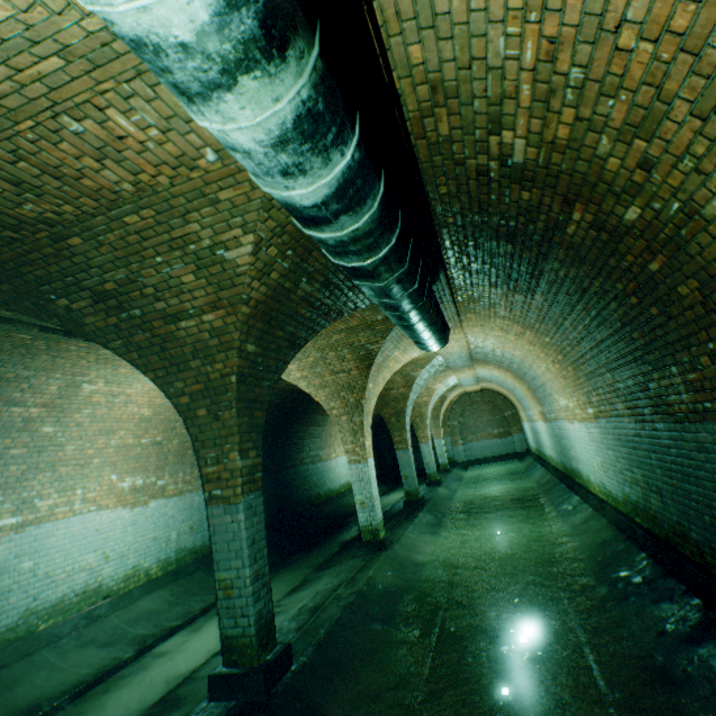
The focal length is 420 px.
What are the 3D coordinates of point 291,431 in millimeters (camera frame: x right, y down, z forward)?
(-2625, 2838, 16688)

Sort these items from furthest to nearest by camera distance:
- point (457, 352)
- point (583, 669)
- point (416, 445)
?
point (416, 445), point (457, 352), point (583, 669)

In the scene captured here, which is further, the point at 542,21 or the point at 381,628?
the point at 381,628

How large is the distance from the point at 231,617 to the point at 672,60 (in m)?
5.64

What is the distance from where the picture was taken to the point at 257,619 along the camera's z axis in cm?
452

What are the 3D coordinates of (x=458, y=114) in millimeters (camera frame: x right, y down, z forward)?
(716, -1734, 2882)

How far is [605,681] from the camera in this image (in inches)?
160

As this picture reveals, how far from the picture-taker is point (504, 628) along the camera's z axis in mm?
5713

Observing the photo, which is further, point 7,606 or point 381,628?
point 7,606

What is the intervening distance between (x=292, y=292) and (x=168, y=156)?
82.5 inches

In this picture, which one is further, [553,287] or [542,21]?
[553,287]

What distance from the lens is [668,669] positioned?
3949 millimetres

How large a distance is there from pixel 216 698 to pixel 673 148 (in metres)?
5.94

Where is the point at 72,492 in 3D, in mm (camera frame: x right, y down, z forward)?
(-5384, 2519, 8089)

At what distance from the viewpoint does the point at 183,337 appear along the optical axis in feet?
14.9

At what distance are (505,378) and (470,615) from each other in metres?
12.6

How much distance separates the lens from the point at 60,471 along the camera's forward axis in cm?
789

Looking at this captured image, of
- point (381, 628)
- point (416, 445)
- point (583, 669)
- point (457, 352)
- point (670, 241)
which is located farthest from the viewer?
point (416, 445)

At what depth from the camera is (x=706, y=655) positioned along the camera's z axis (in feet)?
12.6

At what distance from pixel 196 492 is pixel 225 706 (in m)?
7.71

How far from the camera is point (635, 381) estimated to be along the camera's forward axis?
16.4ft

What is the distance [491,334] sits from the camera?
10.0 metres

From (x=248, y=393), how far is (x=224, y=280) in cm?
144
